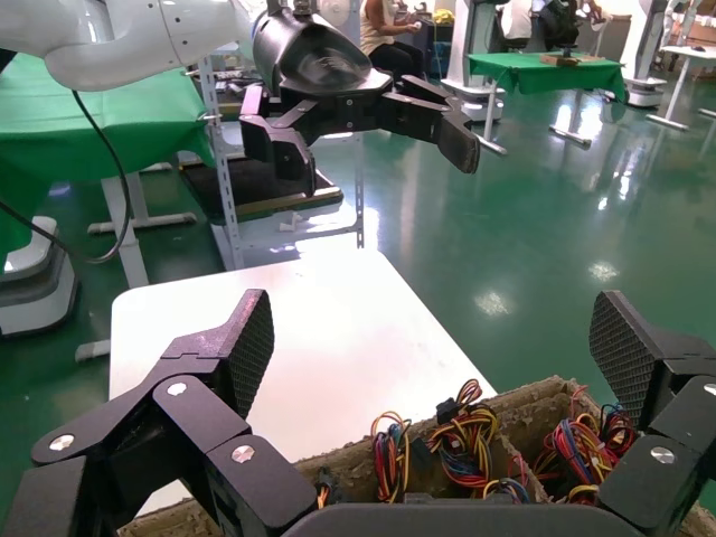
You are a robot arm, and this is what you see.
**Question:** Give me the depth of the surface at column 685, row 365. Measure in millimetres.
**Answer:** 100 mm

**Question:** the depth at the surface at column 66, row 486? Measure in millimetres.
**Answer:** 77 mm

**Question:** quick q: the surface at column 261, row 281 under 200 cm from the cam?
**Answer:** yep

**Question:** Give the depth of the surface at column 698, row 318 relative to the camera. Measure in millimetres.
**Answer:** 1547 mm

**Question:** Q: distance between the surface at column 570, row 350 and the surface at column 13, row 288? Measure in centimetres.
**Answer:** 169.7 cm

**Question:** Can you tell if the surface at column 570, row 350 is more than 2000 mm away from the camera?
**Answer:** nope

